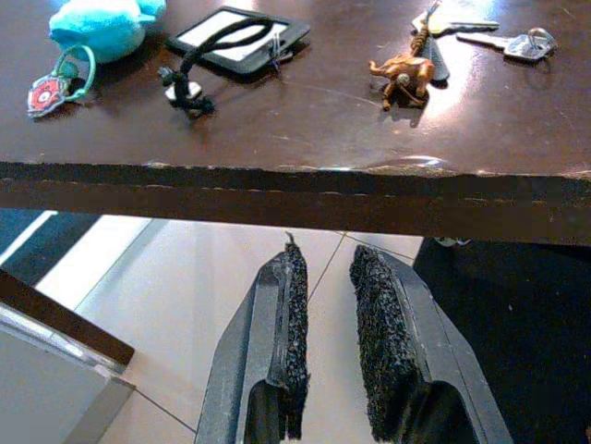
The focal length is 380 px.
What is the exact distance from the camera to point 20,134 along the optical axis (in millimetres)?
243

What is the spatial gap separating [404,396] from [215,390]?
3.5 cm

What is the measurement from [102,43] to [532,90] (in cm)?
27.3

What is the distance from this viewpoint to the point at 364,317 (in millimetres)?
92

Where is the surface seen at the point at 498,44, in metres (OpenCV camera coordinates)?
(0.118, -0.099, 0.209)

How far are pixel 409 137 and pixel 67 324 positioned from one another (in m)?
0.816

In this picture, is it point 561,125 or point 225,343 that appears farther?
point 561,125

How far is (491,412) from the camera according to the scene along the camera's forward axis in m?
0.062

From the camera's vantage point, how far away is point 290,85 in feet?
0.730

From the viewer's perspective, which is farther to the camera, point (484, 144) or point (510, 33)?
point (510, 33)

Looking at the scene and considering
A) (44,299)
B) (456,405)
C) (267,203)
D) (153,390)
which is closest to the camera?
(456,405)

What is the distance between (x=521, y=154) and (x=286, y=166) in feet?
0.352

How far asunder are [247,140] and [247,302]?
5.22 inches

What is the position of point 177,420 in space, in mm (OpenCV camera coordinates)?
(-252, 440, 789)

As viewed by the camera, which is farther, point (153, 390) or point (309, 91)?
point (153, 390)

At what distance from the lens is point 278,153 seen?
0.190m

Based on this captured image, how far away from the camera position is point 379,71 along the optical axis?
20.7 cm

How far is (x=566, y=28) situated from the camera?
0.209 meters

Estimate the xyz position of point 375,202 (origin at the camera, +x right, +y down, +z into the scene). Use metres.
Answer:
(0.041, -0.007, 0.185)

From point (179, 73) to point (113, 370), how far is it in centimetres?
88.9

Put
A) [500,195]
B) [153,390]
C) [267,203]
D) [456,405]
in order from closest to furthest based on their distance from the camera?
[456,405], [500,195], [267,203], [153,390]

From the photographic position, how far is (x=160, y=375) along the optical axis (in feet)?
2.832

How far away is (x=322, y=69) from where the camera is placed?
0.226 m
